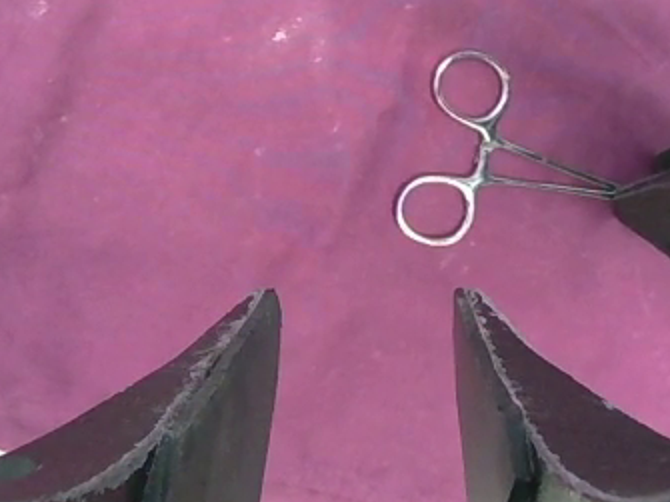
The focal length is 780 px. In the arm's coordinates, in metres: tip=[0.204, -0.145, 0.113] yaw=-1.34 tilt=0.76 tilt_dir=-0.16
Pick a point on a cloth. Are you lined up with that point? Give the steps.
Cloth: at (89, 99)
Going straight down, the gripper lands at: (267, 206)
Error right in the picture ~ -0.049 m
Error up in the picture ~ 0.034 m
Picture right, in the arm's axes = (cos(yaw), sin(yaw)) = (cos(-1.34), sin(-1.34)) = (0.229, -0.973)
Picture up, in the arm's axes = (-sin(yaw), cos(yaw)) = (0.973, 0.229)
Move = error right * picture right + error up * picture up = -0.049 * (0.229, -0.973) + 0.034 * (0.973, 0.229) = (0.022, 0.055) m
Goal = tip + move = (0.204, -0.145) + (0.022, 0.055) = (0.226, -0.090) m
Distance to move = sqrt(0.022**2 + 0.055**2) = 0.059 m
Lined up (within 0.02 m)? 0.059 >= 0.02, so no
